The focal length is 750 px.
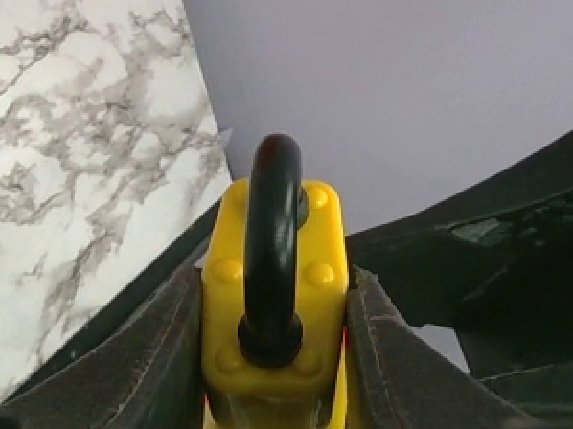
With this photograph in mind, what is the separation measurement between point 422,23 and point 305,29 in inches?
4.59

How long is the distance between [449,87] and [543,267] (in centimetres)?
52.0

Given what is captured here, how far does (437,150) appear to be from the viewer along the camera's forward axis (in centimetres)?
74.0

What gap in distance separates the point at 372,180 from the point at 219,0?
0.792 feet

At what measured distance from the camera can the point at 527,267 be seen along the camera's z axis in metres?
0.21

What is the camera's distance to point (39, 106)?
0.54 m

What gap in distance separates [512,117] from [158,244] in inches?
13.69

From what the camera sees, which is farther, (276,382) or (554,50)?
(554,50)

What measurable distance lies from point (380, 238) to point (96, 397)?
0.12m

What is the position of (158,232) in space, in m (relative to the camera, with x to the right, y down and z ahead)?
(-0.112, 0.016, 0.666)

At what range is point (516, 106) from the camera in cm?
69.3

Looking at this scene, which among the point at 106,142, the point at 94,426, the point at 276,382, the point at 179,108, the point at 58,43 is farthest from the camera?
the point at 179,108

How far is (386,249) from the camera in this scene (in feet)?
0.64

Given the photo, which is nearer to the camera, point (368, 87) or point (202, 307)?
point (202, 307)

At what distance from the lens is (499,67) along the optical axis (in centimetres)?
68.3

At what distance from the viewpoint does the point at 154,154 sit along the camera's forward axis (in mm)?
666

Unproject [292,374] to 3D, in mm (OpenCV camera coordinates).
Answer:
(1, 26, 124)

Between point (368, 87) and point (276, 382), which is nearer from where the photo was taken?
point (276, 382)

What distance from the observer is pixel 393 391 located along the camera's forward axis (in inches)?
3.37

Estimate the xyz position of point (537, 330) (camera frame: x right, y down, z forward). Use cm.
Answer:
(7.2, 3.3, 21.4)

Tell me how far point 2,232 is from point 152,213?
0.561ft

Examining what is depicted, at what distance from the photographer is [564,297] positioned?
0.687ft

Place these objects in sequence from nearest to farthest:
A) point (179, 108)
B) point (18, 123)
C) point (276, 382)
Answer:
1. point (276, 382)
2. point (18, 123)
3. point (179, 108)
